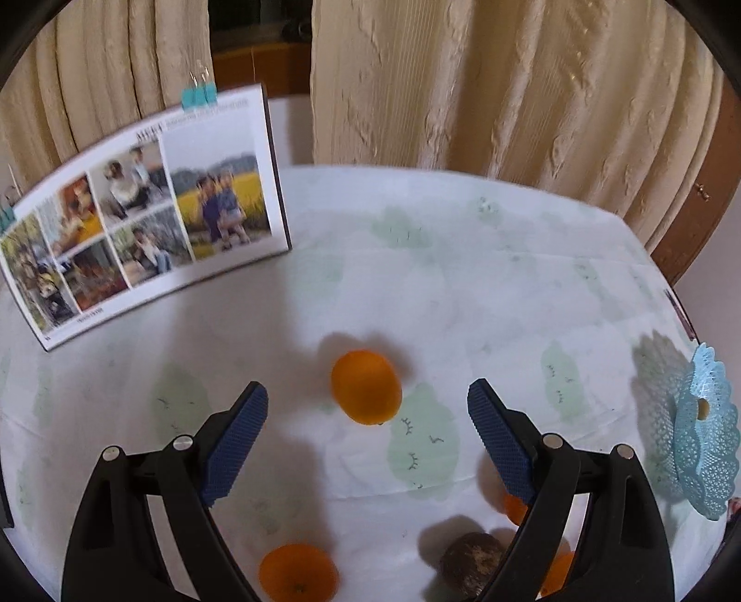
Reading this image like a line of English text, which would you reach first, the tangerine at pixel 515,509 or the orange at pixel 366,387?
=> the orange
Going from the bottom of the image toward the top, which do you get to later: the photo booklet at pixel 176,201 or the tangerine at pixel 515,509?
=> the photo booklet
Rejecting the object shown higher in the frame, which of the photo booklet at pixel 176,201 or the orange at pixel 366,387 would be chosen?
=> the orange
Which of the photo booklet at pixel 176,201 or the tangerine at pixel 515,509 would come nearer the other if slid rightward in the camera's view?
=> the photo booklet
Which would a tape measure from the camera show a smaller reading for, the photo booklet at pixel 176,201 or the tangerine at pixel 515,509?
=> the tangerine
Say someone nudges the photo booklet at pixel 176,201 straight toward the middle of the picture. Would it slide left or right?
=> right
